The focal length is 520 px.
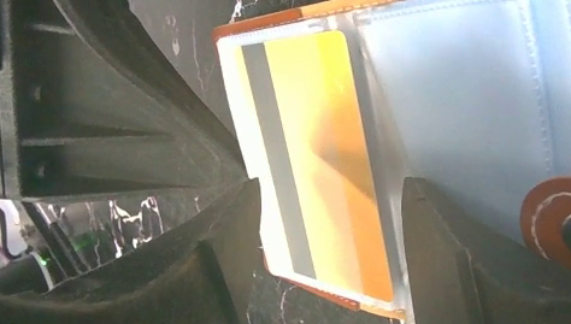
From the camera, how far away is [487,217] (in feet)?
0.39

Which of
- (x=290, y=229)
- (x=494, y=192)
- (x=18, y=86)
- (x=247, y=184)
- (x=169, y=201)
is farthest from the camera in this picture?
(x=169, y=201)

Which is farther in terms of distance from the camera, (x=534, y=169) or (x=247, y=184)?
(x=247, y=184)

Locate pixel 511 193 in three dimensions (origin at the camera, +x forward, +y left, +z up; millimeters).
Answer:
(112, -50, -7)

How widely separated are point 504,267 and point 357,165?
78mm

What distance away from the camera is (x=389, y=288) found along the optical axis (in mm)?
161

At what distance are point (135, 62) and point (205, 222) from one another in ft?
0.30

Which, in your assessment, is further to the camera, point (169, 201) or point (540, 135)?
point (169, 201)

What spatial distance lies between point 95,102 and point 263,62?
5.8 cm

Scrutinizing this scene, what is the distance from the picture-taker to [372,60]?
133 mm

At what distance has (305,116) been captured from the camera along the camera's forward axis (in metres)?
0.16

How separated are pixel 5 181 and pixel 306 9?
4.48 inches

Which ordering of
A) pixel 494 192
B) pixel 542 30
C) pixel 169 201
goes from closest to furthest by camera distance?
pixel 542 30
pixel 494 192
pixel 169 201

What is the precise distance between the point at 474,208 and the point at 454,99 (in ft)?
0.09

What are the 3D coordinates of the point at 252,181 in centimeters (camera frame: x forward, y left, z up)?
(14.1, 0.8, -0.5)

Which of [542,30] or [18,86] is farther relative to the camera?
[18,86]

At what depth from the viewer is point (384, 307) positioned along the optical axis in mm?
168

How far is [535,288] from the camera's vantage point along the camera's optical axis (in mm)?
65

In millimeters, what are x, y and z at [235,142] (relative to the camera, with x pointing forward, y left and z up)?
(210, 19, 8)

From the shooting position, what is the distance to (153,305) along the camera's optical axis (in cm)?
6.8

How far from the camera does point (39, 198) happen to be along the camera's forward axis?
18.8 centimetres

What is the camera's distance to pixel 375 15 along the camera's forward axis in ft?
0.42

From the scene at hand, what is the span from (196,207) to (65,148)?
0.310 ft
